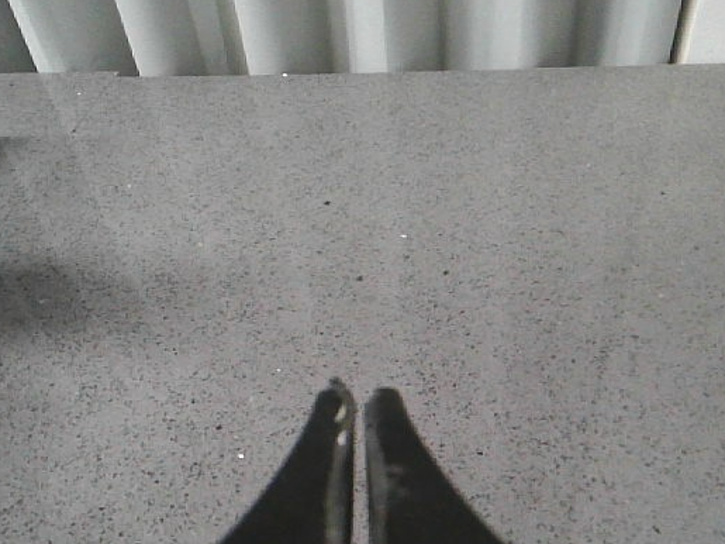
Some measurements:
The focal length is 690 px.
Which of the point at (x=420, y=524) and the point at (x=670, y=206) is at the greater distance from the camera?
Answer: the point at (x=670, y=206)
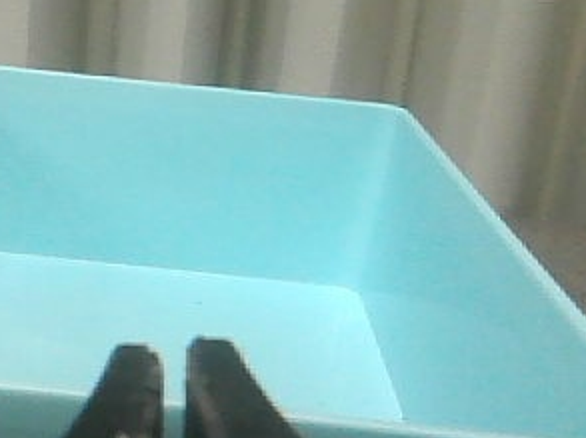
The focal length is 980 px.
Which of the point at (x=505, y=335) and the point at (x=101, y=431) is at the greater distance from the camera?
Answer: the point at (x=505, y=335)
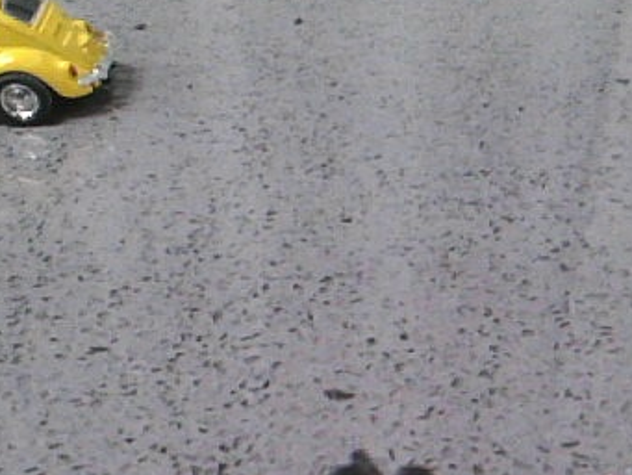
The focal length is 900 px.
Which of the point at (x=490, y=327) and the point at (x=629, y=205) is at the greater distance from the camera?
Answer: the point at (x=629, y=205)
